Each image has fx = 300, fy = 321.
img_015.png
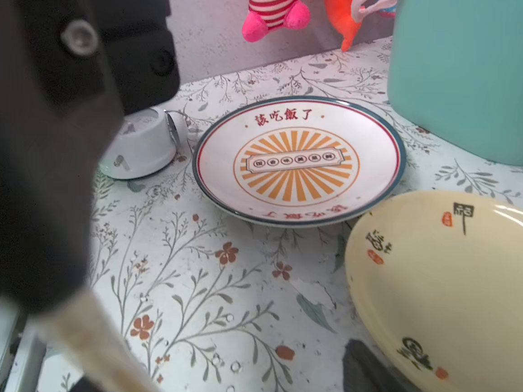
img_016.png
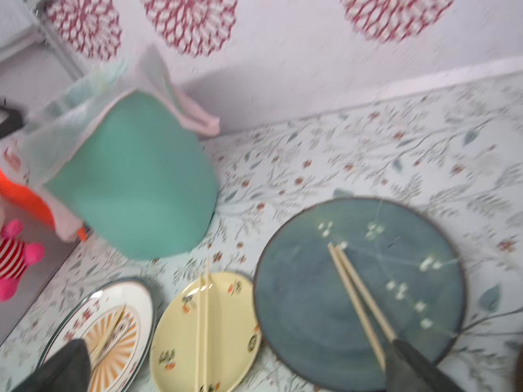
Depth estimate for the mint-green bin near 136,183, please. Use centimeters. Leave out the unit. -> 39.5
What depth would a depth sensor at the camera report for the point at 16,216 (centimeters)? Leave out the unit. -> 56.3
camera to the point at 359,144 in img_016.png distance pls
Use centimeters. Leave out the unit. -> 52.6
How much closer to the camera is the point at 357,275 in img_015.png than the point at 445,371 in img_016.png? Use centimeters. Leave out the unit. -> 7.6
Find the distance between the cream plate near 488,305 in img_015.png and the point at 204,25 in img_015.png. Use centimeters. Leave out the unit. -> 55.0
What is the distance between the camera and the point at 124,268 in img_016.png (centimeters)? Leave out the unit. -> 54.0
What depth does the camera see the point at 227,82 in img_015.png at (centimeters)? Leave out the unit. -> 48.8
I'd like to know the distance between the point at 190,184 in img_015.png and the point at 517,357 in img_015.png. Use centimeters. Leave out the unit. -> 26.6
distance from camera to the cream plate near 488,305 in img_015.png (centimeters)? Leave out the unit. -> 20.0
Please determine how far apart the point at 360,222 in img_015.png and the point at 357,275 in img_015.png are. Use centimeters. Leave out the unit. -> 4.0
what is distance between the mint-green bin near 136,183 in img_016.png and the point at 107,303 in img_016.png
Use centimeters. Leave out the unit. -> 21.0
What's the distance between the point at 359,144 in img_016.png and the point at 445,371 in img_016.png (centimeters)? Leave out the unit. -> 33.0
